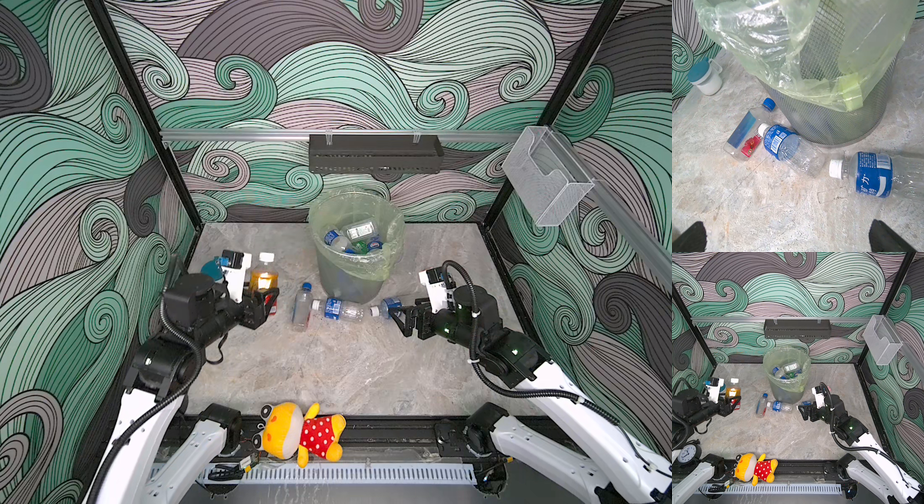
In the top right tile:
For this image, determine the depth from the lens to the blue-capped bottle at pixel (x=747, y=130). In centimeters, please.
around 39.2 centimeters
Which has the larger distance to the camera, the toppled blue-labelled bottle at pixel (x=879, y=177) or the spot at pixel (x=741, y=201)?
the spot at pixel (x=741, y=201)
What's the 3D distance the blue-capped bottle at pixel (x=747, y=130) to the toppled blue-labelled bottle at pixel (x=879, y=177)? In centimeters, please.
around 27.8 centimeters
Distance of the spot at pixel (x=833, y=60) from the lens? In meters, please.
around 0.162 meters
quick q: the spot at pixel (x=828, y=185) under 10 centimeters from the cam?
no
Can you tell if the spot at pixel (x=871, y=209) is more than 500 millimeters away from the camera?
no
